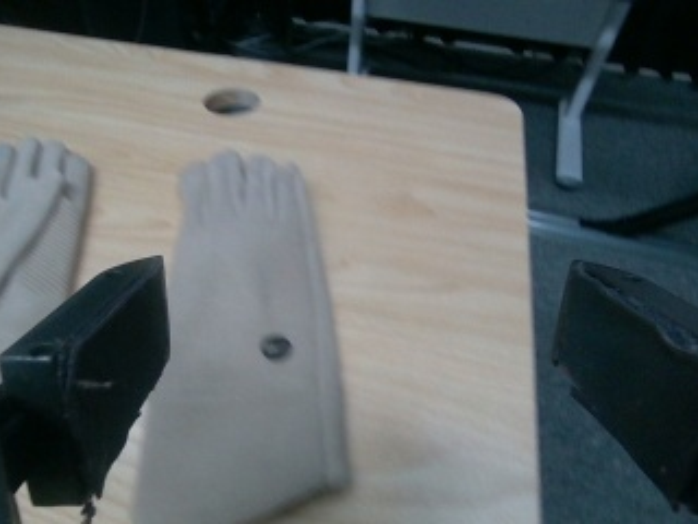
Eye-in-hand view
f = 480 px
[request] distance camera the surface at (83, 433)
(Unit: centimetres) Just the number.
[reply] 6.3
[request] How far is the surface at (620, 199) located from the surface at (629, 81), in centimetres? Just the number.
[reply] 81.0
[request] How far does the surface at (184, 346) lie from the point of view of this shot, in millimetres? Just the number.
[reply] 231
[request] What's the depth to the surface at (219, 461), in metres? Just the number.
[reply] 0.199
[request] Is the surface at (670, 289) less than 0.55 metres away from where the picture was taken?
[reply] no
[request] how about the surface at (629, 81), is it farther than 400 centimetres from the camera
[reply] no
